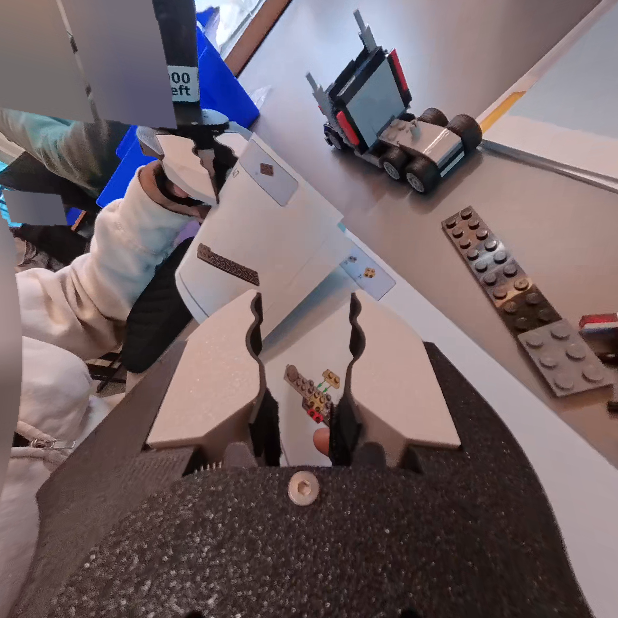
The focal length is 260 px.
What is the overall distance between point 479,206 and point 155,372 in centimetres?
16.7

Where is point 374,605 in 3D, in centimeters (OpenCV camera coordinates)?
(0.9, 4.3, 3.8)

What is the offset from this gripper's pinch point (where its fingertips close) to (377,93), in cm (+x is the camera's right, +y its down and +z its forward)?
(4.4, -12.5, 1.5)

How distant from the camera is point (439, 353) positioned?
0.089 m

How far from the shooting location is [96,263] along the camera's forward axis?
1.150 feet

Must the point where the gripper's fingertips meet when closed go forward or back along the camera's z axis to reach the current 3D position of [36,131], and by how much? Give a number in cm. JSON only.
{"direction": "forward", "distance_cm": 47.7}

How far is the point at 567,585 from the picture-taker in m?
0.043

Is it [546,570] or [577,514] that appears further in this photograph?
[577,514]

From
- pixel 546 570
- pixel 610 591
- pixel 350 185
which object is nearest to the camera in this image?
pixel 546 570

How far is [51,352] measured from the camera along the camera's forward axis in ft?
0.954

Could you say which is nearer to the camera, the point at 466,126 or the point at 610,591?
the point at 610,591

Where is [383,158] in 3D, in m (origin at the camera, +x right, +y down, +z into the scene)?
(0.048, -0.098, 0.168)

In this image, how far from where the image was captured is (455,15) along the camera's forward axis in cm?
20.3

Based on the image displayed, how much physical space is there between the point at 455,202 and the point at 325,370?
0.123m

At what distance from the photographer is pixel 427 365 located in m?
0.084

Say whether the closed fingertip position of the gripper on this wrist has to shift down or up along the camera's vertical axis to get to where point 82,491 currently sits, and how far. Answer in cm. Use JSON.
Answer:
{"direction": "down", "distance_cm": 4.5}

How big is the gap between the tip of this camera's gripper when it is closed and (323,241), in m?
0.044

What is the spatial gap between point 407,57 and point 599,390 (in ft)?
0.911

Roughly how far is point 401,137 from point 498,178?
0.064 m

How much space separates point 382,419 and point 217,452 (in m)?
0.043

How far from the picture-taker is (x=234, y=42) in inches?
21.04

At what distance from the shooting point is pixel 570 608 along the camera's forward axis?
4.0 centimetres

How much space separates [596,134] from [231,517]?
0.635ft

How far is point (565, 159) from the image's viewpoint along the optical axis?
4.66 inches

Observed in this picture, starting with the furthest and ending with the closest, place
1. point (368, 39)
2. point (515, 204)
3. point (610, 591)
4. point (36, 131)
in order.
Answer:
point (36, 131)
point (368, 39)
point (515, 204)
point (610, 591)

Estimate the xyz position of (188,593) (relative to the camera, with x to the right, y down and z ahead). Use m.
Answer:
(-0.018, 0.042, 0.038)

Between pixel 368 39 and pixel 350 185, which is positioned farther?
pixel 350 185
